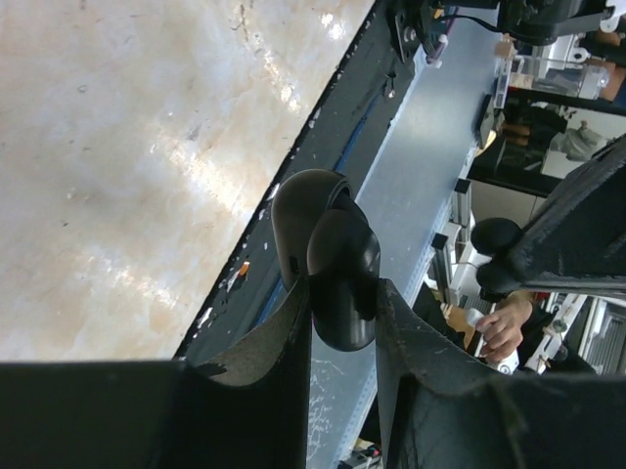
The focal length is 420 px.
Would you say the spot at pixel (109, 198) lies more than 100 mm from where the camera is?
yes
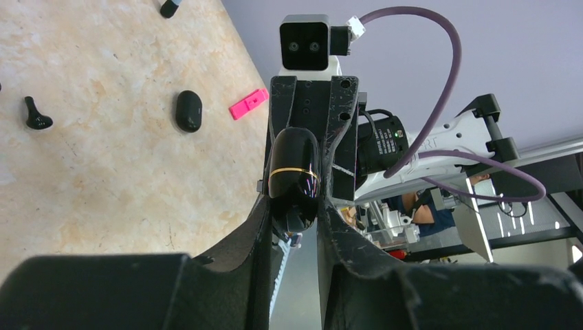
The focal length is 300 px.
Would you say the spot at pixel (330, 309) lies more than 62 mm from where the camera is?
yes
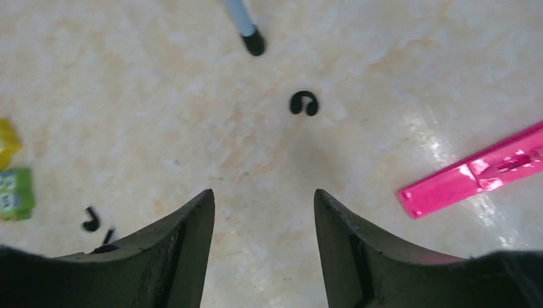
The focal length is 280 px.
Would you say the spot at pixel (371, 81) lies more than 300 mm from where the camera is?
no
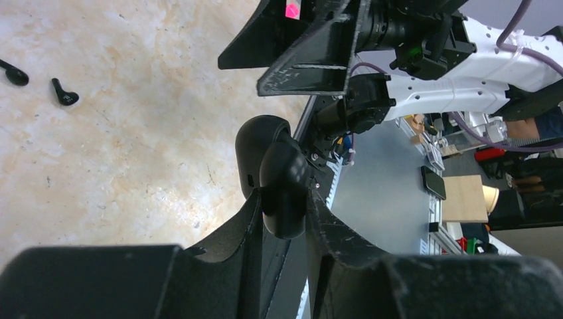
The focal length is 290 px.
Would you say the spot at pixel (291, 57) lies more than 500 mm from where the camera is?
no
